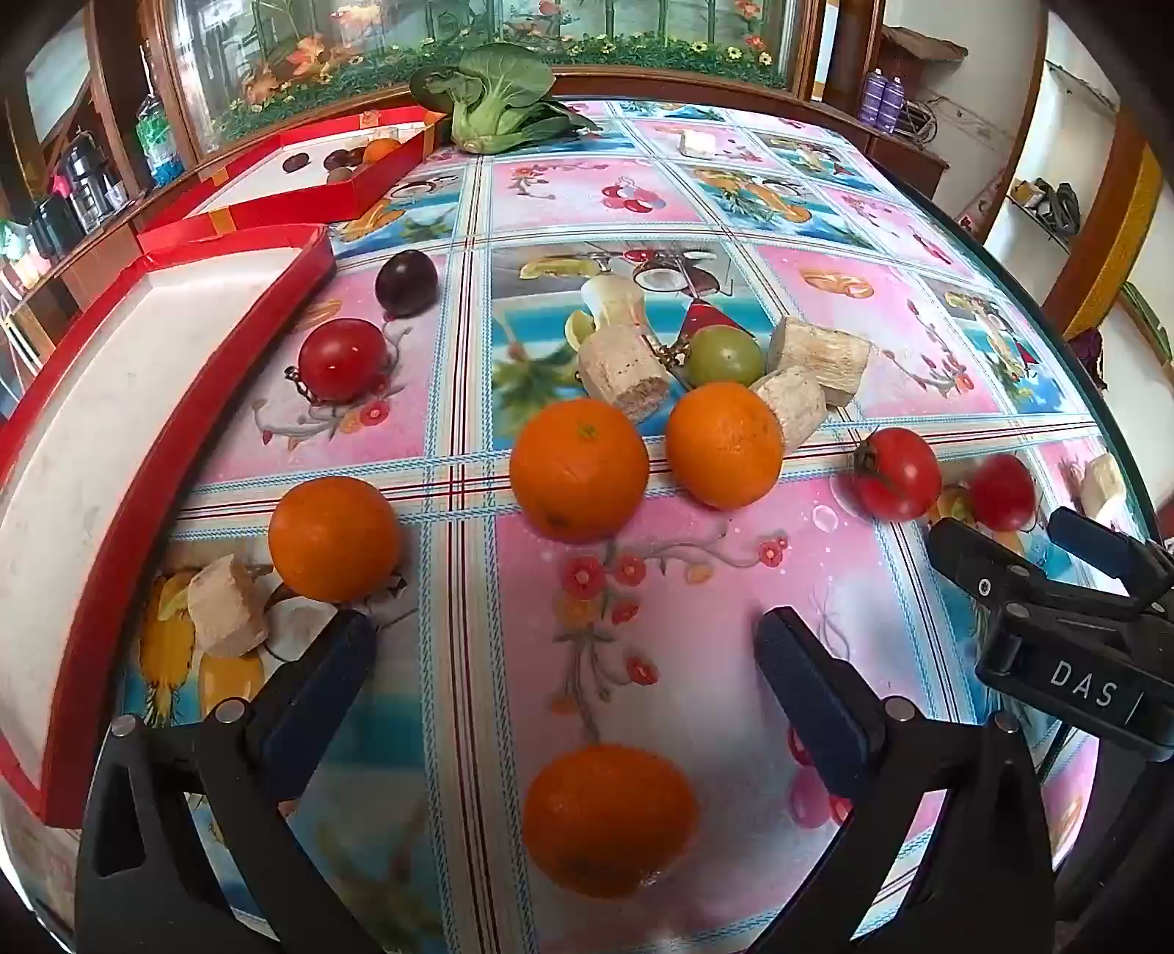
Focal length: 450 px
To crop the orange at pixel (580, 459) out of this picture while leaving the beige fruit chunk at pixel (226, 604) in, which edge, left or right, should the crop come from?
right

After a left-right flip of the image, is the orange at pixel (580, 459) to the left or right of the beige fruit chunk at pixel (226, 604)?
left

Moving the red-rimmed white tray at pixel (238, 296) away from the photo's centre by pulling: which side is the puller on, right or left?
left

